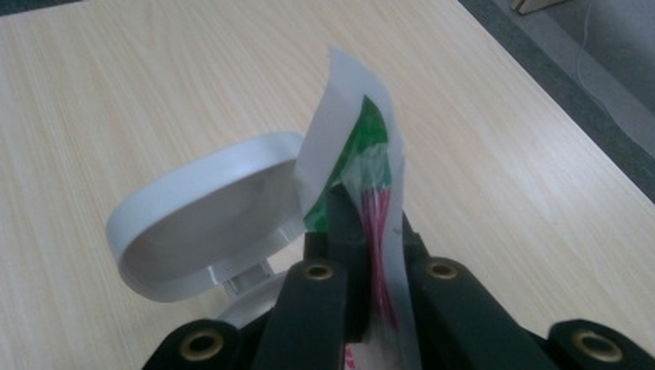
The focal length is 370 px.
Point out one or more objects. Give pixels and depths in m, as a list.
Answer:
- white hinged-lid container (206, 216): 0.112 m

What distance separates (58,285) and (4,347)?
0.140 feet

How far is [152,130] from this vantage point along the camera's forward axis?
1.001 ft

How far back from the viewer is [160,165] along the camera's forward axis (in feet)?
0.96

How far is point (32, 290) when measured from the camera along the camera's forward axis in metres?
0.24

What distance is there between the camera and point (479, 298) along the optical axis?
0.206ft

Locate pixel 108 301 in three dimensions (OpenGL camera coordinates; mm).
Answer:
(-147, -79, -242)

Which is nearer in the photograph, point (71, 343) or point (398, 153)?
point (398, 153)

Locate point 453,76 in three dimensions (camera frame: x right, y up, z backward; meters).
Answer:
(0.135, 0.116, -0.393)

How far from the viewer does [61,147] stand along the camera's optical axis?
286mm

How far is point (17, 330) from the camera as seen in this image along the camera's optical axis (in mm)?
227

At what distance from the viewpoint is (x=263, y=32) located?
0.38 metres

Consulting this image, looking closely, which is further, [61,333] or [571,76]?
[571,76]

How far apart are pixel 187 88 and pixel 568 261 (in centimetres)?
36.7

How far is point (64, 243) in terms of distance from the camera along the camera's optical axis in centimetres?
25.5

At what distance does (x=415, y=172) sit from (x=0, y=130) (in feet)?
1.12

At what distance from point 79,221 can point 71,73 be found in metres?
0.14

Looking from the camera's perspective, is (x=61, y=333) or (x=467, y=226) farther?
(x=467, y=226)
